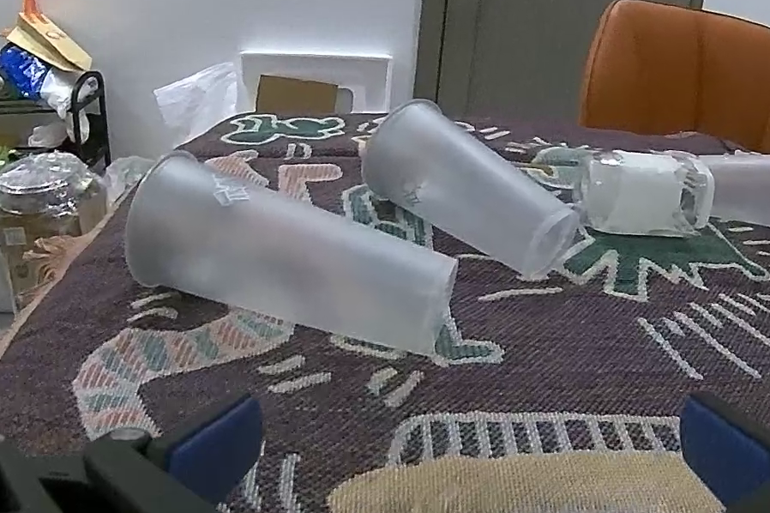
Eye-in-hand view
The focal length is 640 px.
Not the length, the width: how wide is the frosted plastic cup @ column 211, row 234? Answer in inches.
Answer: 2.6 in
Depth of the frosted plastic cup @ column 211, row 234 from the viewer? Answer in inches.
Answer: 13.0 in
